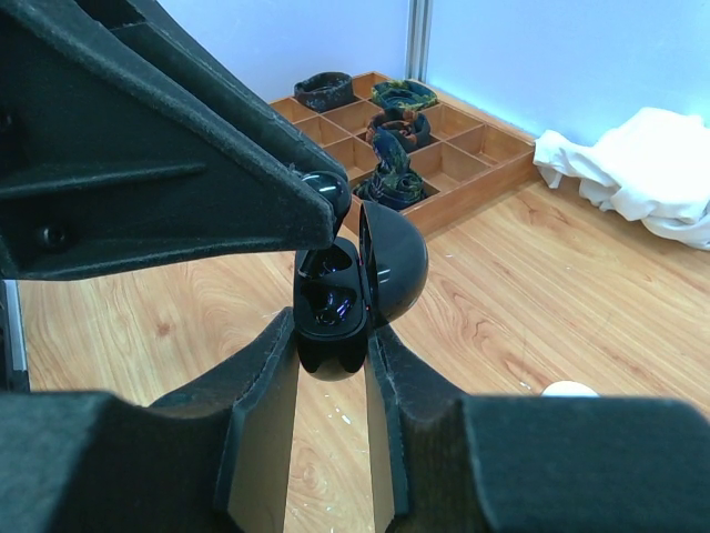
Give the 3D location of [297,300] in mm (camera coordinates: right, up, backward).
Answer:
(-15, -10, -123)

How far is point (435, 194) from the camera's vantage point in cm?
49.2

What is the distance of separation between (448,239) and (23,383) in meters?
0.436

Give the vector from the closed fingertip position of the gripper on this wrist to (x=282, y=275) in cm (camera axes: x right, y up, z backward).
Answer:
(-6.7, 0.6, -31.2)

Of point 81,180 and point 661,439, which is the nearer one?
point 661,439

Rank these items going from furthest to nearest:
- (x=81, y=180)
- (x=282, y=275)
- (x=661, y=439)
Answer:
(x=282, y=275) → (x=81, y=180) → (x=661, y=439)

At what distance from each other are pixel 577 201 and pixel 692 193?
0.147 meters

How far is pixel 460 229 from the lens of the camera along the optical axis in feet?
1.673

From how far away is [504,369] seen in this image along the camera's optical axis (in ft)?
1.221

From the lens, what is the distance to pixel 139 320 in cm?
42.0

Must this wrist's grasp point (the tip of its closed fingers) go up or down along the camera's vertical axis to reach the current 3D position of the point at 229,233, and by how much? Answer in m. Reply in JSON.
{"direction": "up", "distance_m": 0.027}

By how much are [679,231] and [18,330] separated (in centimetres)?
65.9

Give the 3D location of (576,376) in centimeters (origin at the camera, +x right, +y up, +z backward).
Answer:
(19.1, -9.6, -36.4)

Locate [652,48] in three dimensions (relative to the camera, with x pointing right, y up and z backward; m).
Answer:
(0.366, 0.261, -0.518)

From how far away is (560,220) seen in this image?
518 mm

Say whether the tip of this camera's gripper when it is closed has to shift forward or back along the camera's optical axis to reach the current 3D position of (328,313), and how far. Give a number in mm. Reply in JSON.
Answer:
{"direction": "back", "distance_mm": 30}

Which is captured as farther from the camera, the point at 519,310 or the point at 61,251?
the point at 519,310

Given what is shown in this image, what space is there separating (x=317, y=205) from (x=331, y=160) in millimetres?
21

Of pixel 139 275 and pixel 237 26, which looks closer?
pixel 139 275

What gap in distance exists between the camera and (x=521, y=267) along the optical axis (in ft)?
1.517

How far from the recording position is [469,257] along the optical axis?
476 millimetres

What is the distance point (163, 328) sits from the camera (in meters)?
0.412

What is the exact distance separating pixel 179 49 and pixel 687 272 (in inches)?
20.75

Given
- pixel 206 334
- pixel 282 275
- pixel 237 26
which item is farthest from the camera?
pixel 237 26

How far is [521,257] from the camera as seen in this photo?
0.474 meters

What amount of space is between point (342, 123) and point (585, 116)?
1.169 ft

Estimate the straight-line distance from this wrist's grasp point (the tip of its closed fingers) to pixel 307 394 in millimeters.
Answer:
230
